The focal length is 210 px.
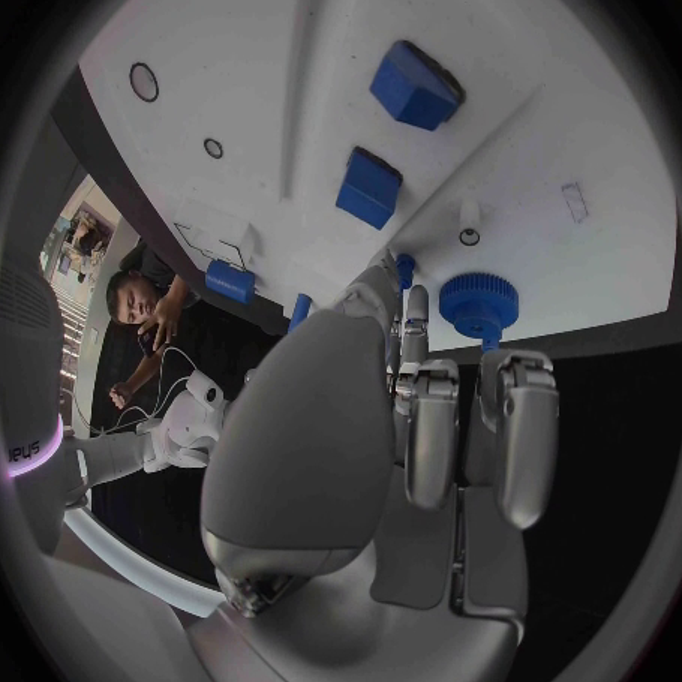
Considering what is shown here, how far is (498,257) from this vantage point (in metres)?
0.09

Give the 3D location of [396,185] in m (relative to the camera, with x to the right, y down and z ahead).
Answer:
(0.022, -0.051, 0.070)

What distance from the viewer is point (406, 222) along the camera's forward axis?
3.93 inches

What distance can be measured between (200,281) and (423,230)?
48.4 cm

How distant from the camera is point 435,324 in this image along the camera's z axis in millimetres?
196

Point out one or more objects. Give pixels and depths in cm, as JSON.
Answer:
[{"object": "blue gear", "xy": [475, 303], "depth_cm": 11.5}]

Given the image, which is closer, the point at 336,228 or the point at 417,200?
the point at 417,200

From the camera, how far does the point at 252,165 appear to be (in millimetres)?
85

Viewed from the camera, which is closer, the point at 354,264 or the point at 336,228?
the point at 336,228

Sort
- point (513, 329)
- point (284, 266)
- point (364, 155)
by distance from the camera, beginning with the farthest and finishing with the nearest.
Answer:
1. point (284, 266)
2. point (513, 329)
3. point (364, 155)

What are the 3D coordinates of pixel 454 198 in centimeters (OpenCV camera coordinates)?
(5.3, -5.3, 7.5)

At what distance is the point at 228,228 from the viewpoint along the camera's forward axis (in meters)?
0.14

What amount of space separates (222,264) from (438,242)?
0.24 meters

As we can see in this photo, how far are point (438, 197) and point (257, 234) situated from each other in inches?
5.75

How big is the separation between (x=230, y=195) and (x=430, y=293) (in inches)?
6.54

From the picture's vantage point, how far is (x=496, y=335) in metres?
0.12

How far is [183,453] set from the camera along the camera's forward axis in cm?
24.2

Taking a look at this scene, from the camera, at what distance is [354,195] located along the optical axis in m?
0.07
